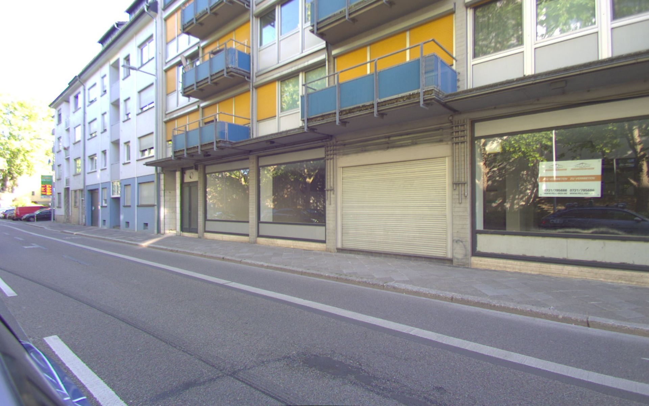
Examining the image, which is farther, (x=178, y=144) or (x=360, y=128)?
(x=178, y=144)

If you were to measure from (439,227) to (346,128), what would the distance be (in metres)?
3.62

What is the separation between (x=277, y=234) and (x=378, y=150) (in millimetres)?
5021

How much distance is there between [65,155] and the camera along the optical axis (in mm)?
34120

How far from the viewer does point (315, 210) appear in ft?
70.7

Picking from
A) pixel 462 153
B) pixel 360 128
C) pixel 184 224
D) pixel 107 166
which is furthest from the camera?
pixel 107 166

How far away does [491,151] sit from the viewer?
7.85m

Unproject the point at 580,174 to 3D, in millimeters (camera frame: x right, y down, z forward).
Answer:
(5068, -509, 6541)

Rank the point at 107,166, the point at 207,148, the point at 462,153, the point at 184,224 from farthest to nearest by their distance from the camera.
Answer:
the point at 107,166 > the point at 184,224 > the point at 207,148 > the point at 462,153

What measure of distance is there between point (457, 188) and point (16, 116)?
9777 centimetres

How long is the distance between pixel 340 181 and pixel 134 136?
1682 cm

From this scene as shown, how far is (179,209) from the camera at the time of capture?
1724cm

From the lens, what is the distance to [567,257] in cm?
664

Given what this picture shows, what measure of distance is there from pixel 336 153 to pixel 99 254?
9.01 m

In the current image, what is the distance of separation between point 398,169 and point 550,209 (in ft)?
43.5

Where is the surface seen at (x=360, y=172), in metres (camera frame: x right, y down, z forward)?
(1.21, -0.86, 9.93)

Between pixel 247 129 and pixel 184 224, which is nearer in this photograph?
pixel 247 129

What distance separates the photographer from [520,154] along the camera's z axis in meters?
11.7

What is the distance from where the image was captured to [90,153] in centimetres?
2801

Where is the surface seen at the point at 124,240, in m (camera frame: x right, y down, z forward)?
(-9.89, 1.89, 17.08)

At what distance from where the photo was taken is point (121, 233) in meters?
21.3

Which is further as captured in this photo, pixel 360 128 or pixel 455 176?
pixel 360 128

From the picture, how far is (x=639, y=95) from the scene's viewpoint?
596 cm
